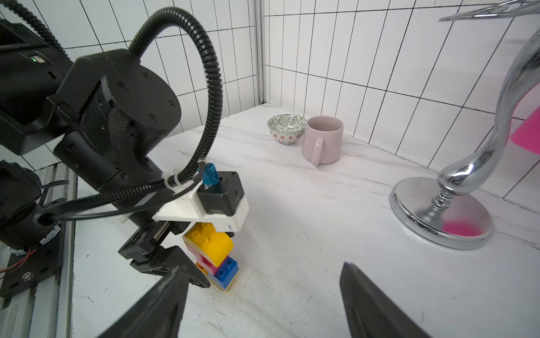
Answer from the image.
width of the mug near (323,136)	0.091 m
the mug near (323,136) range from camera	0.441 m
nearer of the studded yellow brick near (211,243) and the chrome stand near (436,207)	The studded yellow brick
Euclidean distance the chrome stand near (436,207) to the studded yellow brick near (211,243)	0.396 m
